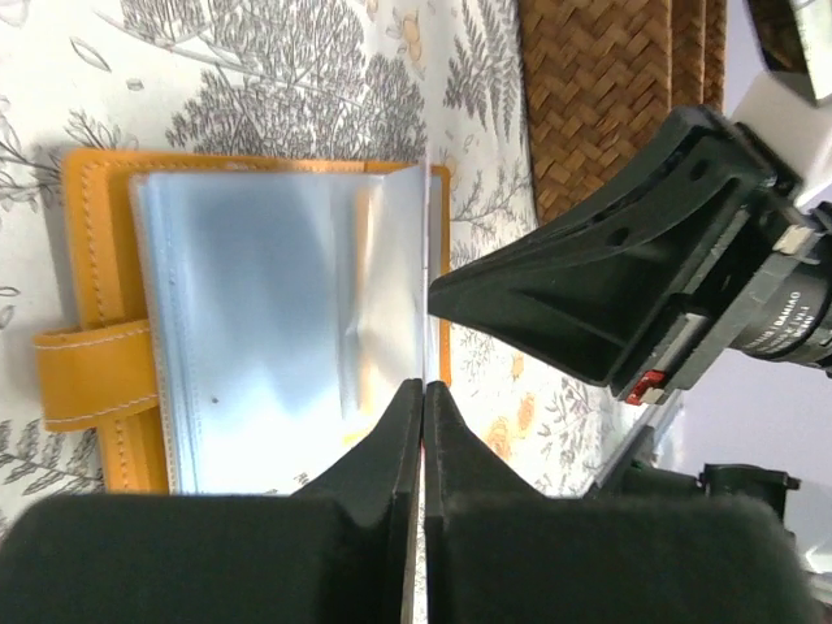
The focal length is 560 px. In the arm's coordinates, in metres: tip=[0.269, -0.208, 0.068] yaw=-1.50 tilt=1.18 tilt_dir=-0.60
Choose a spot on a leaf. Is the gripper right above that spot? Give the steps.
Leaf: at (83, 48)
Spot straight below the gripper: (298, 371)
Offset right in the picture ≈ -0.057 m
Offset up in the picture ≈ 0.081 m
Picture right, in the arm's axes = (cos(yaw), sin(yaw)) = (cos(-1.50), sin(-1.50)) = (0.071, -0.997)
Picture up, in the arm's axes = (-sin(yaw), cos(yaw)) = (0.997, 0.071)
Move = offset right × picture right + offset up × picture up = -0.057 × (0.071, -0.997) + 0.081 × (0.997, 0.071) = (0.077, 0.063) m
Goal = tip + move = (0.269, -0.208) + (0.077, 0.063) = (0.346, -0.145) m
Distance to move = √(0.077² + 0.063²) = 0.099 m
Lined up (within 0.02 m)? 0.099 ≥ 0.02, so no
